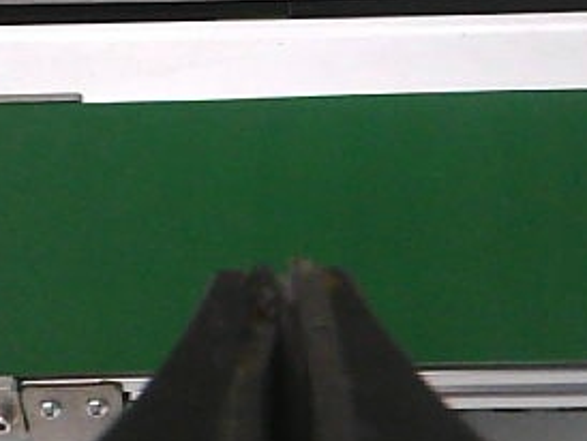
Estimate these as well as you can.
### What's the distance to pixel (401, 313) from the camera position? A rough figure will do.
The depth is 38 centimeters.

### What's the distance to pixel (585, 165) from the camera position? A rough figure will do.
The depth is 43 centimeters.

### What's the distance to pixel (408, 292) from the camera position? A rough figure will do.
The depth is 38 centimeters.

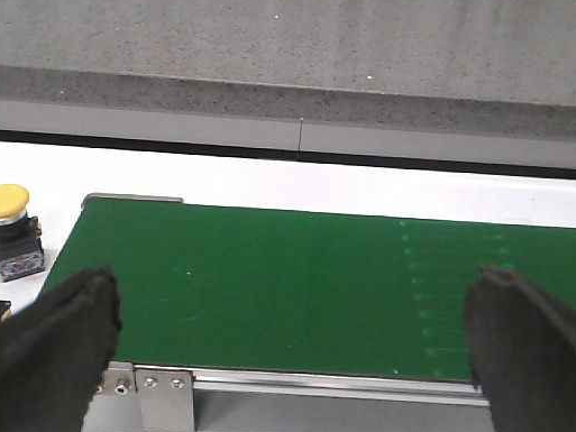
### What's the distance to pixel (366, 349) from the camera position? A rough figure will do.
The depth is 35 centimeters.

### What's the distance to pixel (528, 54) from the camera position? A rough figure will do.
The depth is 65 centimeters.

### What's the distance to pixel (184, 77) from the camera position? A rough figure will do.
The depth is 56 centimeters.

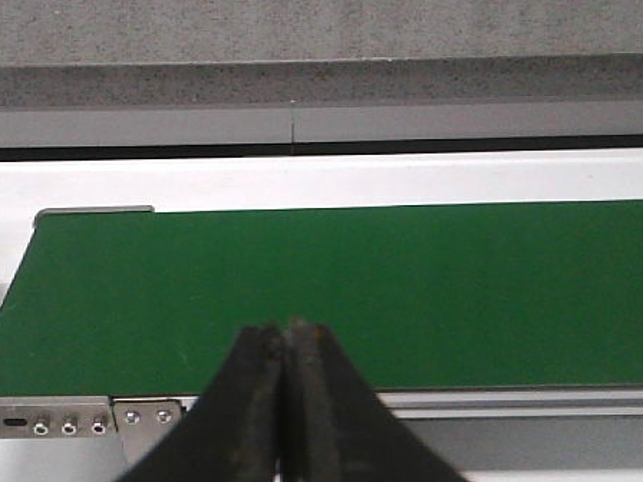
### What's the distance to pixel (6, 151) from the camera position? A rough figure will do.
The depth is 63 centimeters.

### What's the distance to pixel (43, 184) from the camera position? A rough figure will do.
The depth is 60 centimeters.

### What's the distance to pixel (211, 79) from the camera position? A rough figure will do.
The depth is 58 centimeters.

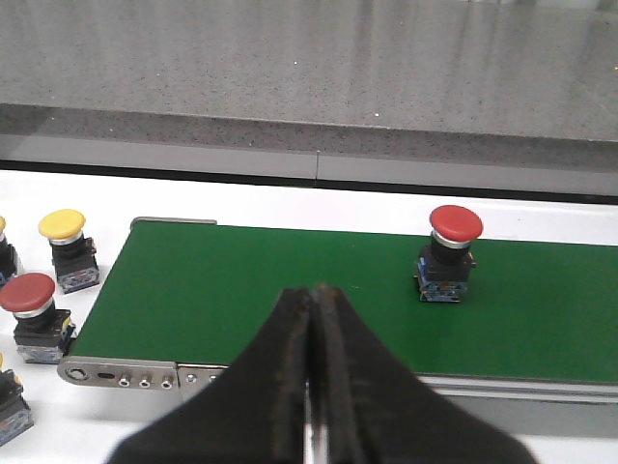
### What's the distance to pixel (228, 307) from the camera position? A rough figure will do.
The depth is 37 centimeters.

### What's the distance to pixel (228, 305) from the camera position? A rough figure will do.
The depth is 37 centimeters.

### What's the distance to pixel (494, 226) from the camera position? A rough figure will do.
The depth is 57 centimeters.

